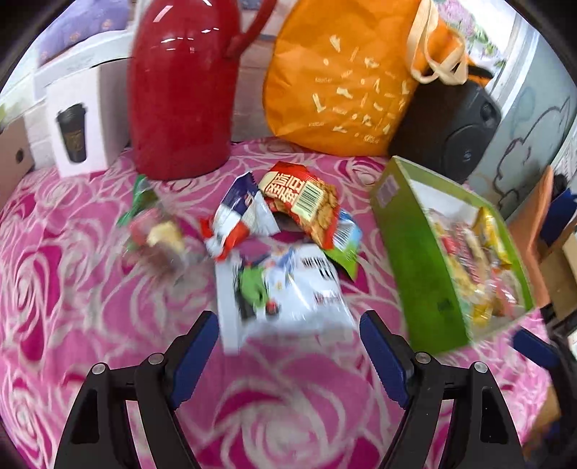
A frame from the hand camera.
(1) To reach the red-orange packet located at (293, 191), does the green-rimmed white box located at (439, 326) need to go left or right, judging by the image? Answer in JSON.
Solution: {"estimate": "left"}
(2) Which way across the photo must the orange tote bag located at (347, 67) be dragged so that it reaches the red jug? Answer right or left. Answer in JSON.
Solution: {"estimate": "left"}
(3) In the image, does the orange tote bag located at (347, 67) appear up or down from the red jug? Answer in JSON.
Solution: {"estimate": "up"}
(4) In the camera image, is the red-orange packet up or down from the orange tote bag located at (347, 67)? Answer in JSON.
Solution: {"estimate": "down"}
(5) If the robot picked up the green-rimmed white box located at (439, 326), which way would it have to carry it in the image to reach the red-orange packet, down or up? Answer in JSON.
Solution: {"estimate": "up"}
